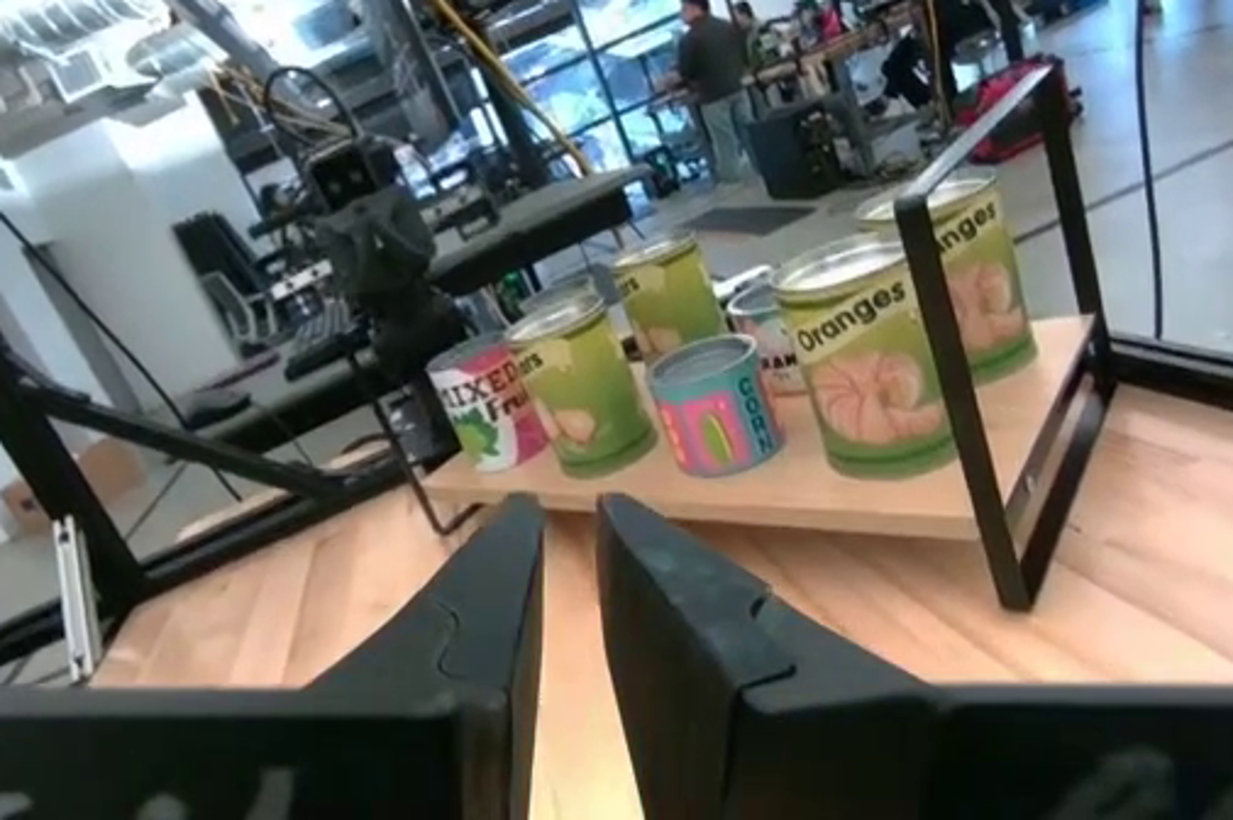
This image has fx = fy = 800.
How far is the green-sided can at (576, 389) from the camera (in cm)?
49.6
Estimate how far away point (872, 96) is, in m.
4.75
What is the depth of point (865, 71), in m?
4.74
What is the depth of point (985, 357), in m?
0.41
